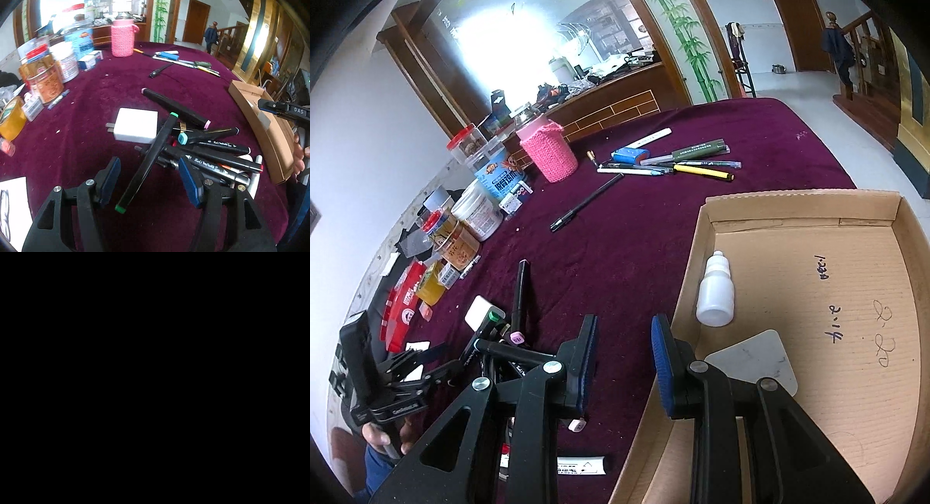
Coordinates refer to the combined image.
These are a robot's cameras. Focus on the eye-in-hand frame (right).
The range offset of the pink knitted cup near 549,155 beyond the shallow cardboard tray near 814,310 is 29 cm.
The range offset of the black pen near 575,210 beyond the pale flat card near 755,361 is 24 cm.
The range offset of the spot at 773,99 beyond the white dropper bottle near 715,294 is 19 cm.
The range offset of the spot at 734,115 beyond the spot at 505,387 is 29 cm.
The spot at 631,249 sits 26 cm from the camera.
Weighing the spot at 600,66 against the spot at 434,271 for camera distance, the nearer is the spot at 434,271.
Measured from the camera, the spot at 640,171 is 34 cm away.
